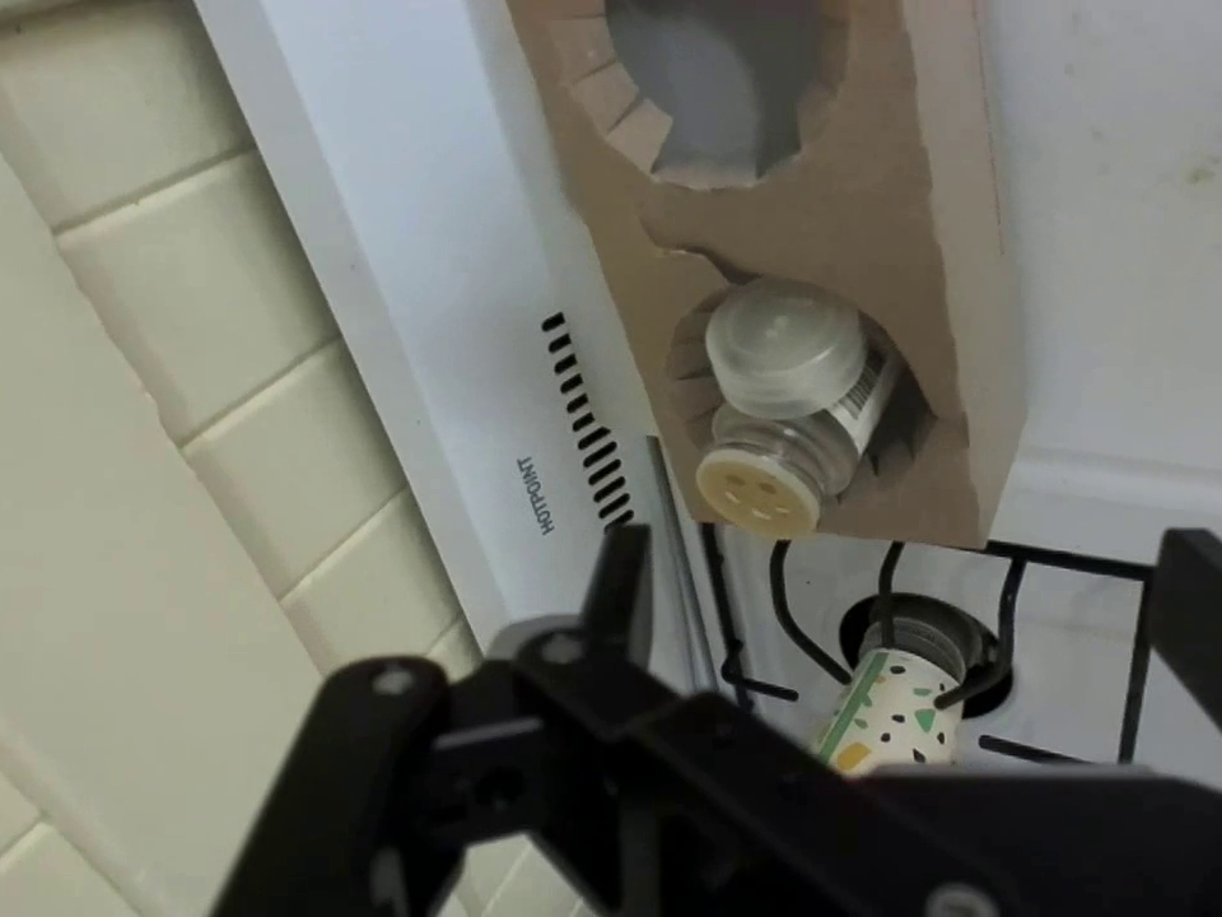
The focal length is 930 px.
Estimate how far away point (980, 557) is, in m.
0.449
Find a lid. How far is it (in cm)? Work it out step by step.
Position in the image: (786, 341)
Edges: (712, 365), (862, 328)
Size in the image = √((862 - 712)² + (365 - 328)²) = 154 px
Physical size ≈ 4.4 cm
Depth = focal length · physical size / size in the image = 930 · 4.4 / 154 = 26.6 cm
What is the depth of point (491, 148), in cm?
37.6
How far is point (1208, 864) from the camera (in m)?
0.083
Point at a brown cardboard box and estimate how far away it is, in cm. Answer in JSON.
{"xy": [871, 218], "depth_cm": 23.6}
